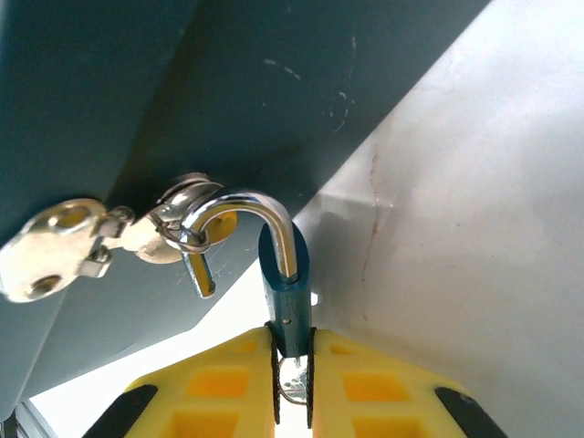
camera-frame move from the key located at (293, 376) to the padlock located at (285, 284): 0.2 centimeters to the left, 2.8 centimeters up and 1.9 centimeters back
Sliding the padlock located at (285, 284) over to the shackle located at (247, 205) would move it in the image in this vertical direction: up.
the depth move for the key located at (293, 376) to reach the shackle located at (247, 205), relative to the camera, is closer
